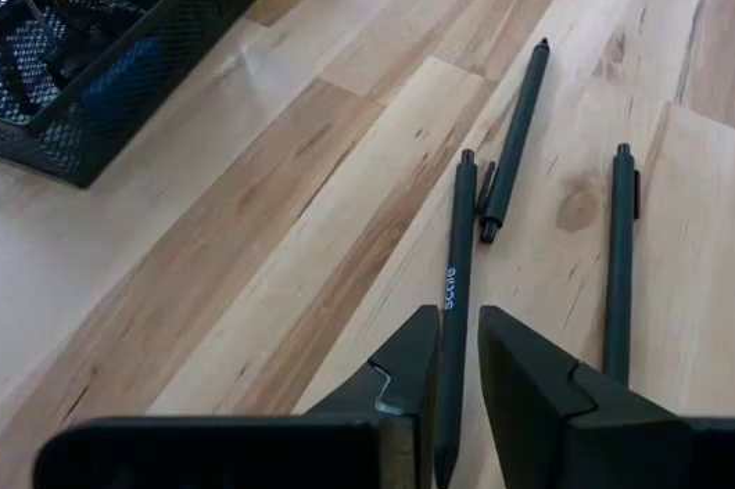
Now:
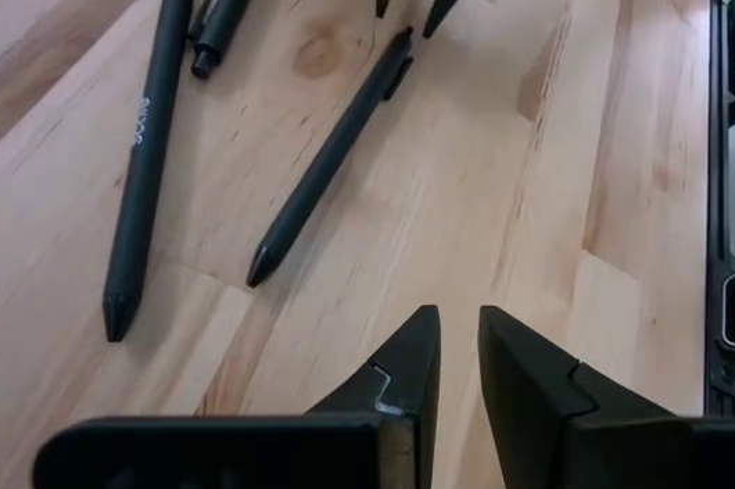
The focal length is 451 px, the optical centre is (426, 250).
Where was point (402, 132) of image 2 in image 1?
[666, 275]
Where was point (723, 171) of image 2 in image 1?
out of view
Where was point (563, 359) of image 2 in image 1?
on the gripper
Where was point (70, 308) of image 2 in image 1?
hidden
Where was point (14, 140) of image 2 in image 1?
[363, 311]
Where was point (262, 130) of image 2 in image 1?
[538, 286]
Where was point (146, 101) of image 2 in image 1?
[452, 271]
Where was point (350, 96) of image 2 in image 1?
[610, 244]
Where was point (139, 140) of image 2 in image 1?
[450, 306]
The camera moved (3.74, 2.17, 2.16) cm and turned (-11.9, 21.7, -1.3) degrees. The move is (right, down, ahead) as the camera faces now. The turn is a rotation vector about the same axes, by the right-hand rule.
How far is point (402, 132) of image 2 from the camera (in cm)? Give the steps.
Match in image 1: (666, 275)
Lens distortion: small
Corrected for the turn = (666, 275) rotated by (11.9, -21.7, 1.3) degrees = (477, 185)
Disparity in x = 477 - 402 = 75 px
Pixels from centre = 477 - 426 = 51 px
Depth = (focal length · move right - pixels from centre · move ahead) / disparity = (451 · 3.74 - 51 · 2.16) / 75 = (1686.74 - 110.16) / 75 = 1576.58 / 75 = 21.0 cm
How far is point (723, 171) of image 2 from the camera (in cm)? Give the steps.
Match in image 1: out of view, so can't triangulate
Depth by eye ≈ 31.6 cm
